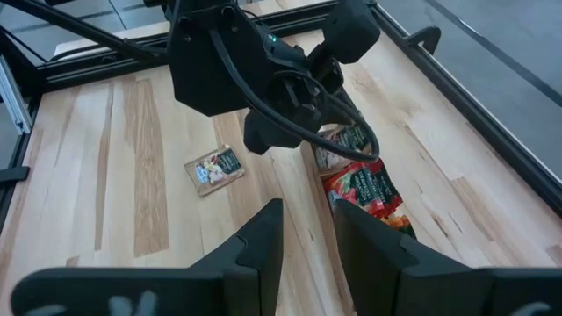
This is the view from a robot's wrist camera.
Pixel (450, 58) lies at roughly 1918 mm from the camera.
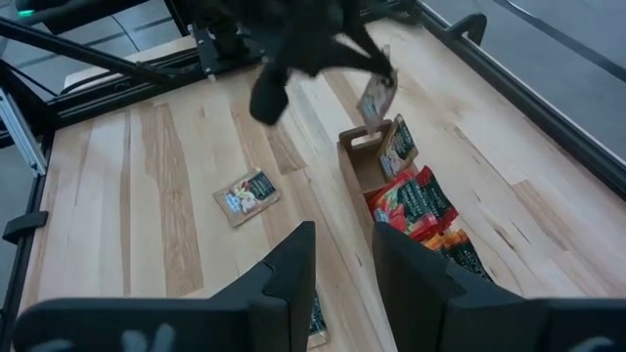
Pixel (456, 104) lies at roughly 485 mm from the camera.
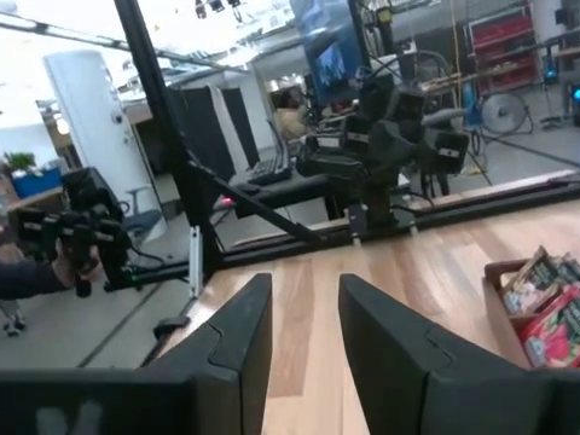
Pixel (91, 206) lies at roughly 821 mm from the camera.
